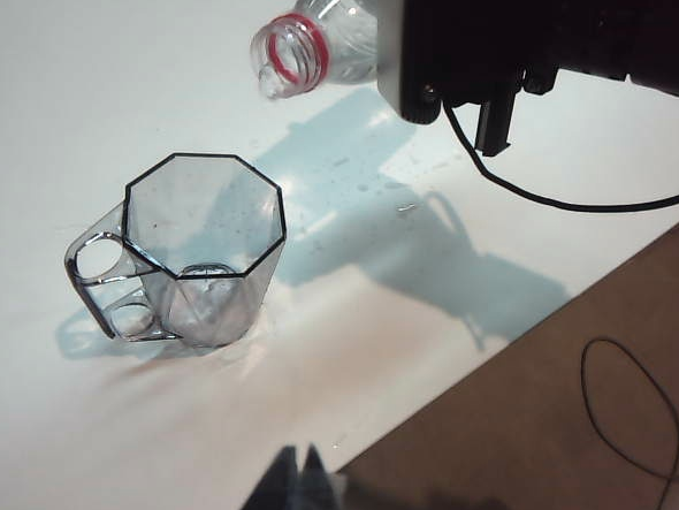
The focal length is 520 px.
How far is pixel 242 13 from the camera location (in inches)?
20.33

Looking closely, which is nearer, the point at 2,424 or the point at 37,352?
the point at 2,424

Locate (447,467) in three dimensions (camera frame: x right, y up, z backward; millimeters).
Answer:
(66, -131, -321)

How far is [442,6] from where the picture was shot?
216 millimetres

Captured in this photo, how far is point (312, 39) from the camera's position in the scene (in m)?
0.25

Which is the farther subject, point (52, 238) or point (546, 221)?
point (546, 221)

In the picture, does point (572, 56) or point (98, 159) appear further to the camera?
point (98, 159)

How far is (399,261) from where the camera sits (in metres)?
0.40

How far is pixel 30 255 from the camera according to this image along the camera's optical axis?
339 millimetres

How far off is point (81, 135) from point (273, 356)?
8.83 inches

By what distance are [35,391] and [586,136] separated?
1.707ft

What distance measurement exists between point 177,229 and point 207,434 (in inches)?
4.85

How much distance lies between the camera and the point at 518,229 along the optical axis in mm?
440

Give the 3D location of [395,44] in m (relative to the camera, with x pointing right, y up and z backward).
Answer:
(0.025, 0.093, -0.231)

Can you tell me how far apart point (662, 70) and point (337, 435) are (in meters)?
0.25

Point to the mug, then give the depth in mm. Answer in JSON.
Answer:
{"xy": [197, 251], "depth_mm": 362}

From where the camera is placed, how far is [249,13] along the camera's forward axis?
519mm

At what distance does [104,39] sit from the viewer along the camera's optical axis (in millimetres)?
456
